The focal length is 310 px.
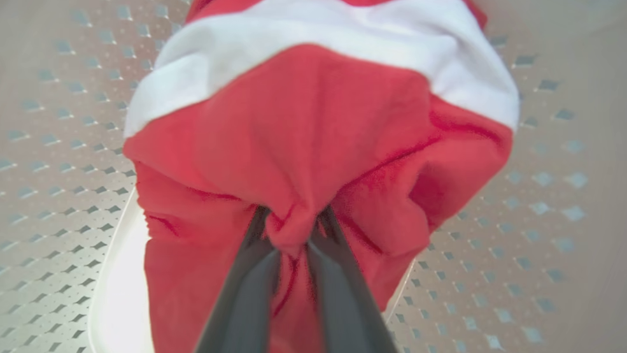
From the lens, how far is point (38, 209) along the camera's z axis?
0.140 m

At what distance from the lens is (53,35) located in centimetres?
10.8

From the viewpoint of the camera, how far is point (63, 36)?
11.2cm

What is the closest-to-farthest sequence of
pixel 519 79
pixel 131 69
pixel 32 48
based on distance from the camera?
pixel 32 48, pixel 519 79, pixel 131 69

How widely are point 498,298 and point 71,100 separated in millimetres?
213

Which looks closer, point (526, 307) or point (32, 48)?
point (32, 48)

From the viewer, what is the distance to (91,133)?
0.151 m

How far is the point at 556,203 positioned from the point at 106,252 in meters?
0.252

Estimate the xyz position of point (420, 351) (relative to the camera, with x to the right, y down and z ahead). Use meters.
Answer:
(0.060, 0.099, 0.175)

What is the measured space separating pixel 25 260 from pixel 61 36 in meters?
0.111

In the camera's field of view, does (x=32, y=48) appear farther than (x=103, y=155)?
No

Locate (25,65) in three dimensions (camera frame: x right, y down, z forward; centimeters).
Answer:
(-10.5, -4.1, 10.6)

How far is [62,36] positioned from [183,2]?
5.4cm

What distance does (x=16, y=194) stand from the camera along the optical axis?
0.415ft

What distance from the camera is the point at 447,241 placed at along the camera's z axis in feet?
0.616

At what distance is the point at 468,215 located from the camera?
176mm

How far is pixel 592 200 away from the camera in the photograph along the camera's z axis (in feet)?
0.369

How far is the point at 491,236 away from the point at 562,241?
0.037 meters

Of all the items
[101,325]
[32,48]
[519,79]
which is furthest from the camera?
[101,325]

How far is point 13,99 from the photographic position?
108 millimetres

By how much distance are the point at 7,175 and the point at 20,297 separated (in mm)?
73

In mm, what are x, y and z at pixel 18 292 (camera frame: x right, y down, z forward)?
(-149, 59, 146)
